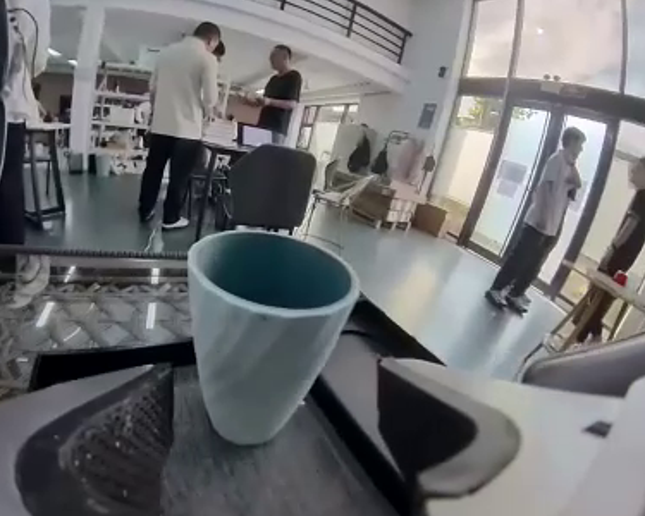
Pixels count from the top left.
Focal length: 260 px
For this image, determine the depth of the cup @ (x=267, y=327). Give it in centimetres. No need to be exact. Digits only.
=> 9
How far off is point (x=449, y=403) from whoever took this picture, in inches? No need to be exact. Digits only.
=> 3
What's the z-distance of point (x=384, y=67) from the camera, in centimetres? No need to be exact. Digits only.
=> 399
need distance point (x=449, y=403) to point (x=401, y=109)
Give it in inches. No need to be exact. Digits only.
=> 210
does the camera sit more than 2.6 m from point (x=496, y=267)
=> yes
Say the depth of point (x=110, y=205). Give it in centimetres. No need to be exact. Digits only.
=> 181
